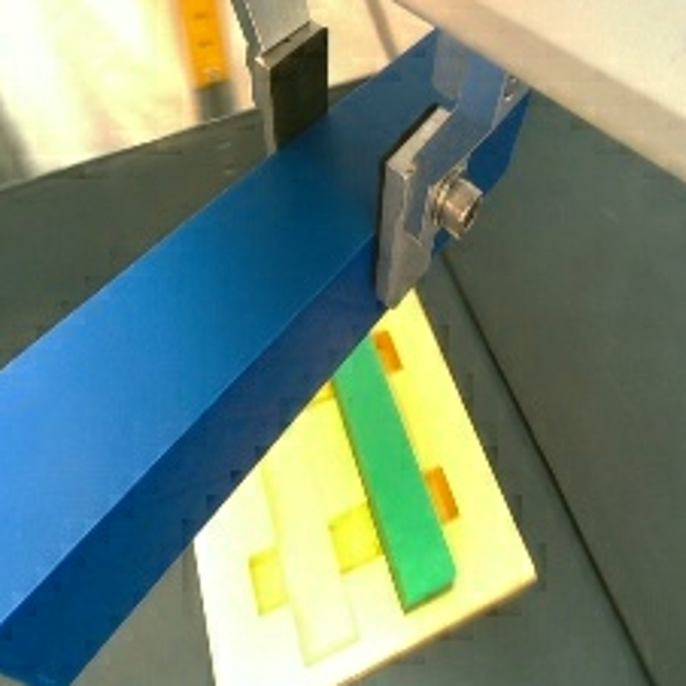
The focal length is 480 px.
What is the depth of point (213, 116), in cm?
46.4
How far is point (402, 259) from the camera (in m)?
0.131
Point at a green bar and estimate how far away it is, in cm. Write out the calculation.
Pixel: (417, 556)
Opposite edges: (364, 483), (416, 465)
Size in the image = sqrt((416 - 364)**2 + (483 - 465)**2) = 55 px
True size ~ 3.9 cm
Depth = focal length * true size / size in the image = 480 * 3.9 / 55 = 34.0 cm
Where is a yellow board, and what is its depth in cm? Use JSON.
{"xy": [280, 641], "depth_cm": 32.1}
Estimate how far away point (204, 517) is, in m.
0.125
